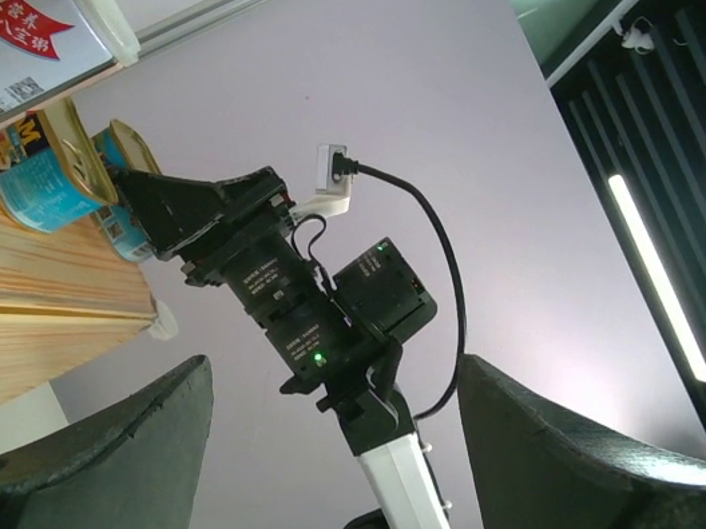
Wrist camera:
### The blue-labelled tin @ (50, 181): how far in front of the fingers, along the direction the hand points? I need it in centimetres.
16.8 centimeters.

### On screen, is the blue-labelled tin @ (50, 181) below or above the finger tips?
Above.

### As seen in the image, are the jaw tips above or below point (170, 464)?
Above.

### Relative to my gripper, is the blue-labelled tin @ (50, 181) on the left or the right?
Left.

